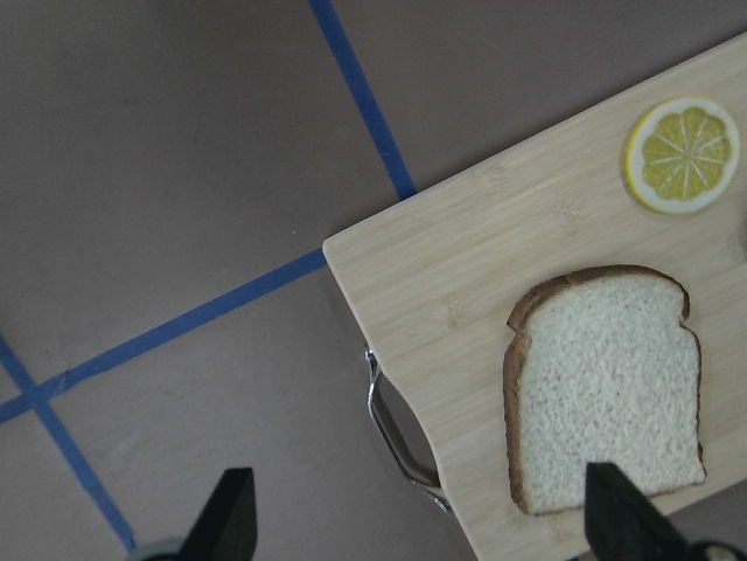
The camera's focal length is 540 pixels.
Q: Is the lemon slice on the left or right of the gripper as seen in the photo? Tell me briefly.
A: For the lemon slice, it's right.
Q: From the fingertips, how would one move along the gripper's axes to arrive at the bread in centimetres? Roughly is fine. Tell me briefly.
A: It's 11 cm right, 0 cm up and 13 cm forward.
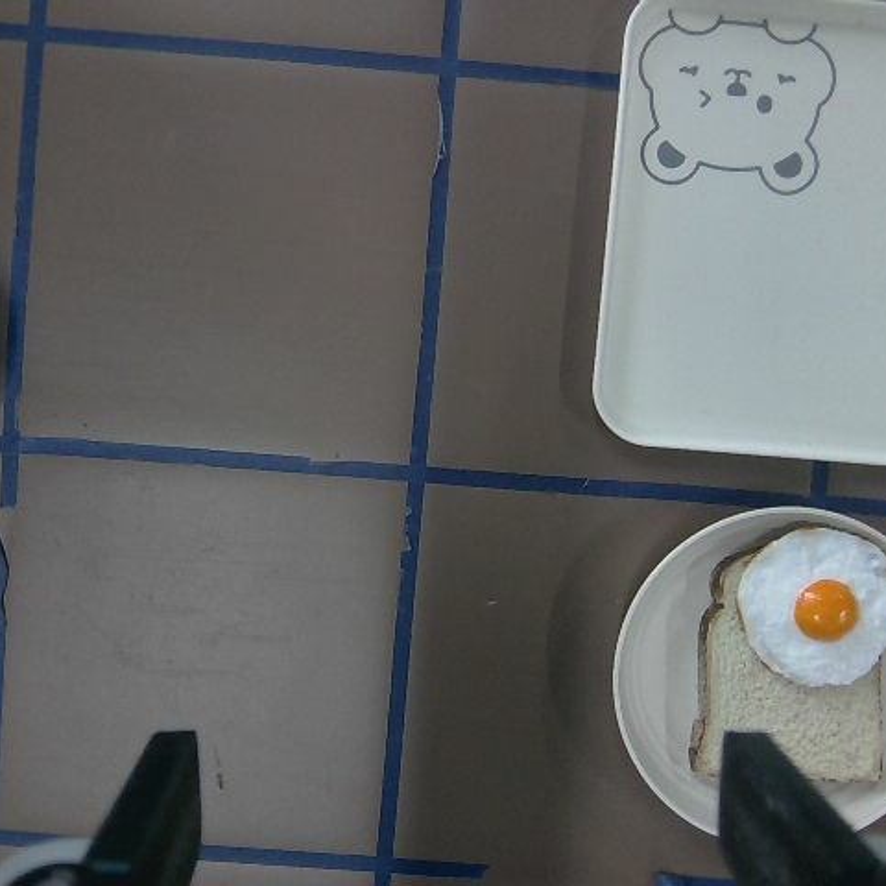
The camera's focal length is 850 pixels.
Q: Is the plate at [654, 672] on the left or right of the gripper as seen in the photo? Tell me briefly.
A: For the plate at [654, 672], it's right.
Q: From the fingertips, how would one move along the gripper's axes to arrive at the tray at [785, 305] in centimetres? Roughly is fine. Tell me briefly.
A: It's 22 cm right, 10 cm up and 35 cm forward.
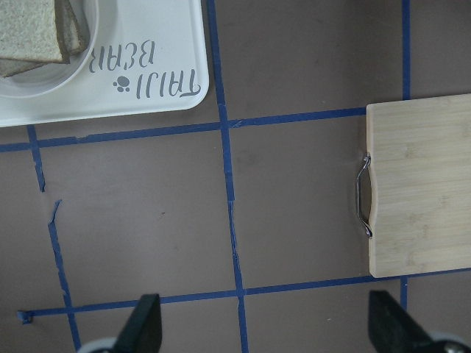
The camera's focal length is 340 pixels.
Q: Is the bread at [32, 36] on the left or right of the gripper as seen in the photo? Tell me briefly.
A: For the bread at [32, 36], it's left.
Q: From the fingertips, how would one move along the gripper's axes to arrive at the tray at [146, 66] in centimetres? Roughly is fine. Tell me briefly.
A: It's 12 cm left, 17 cm up and 27 cm forward.
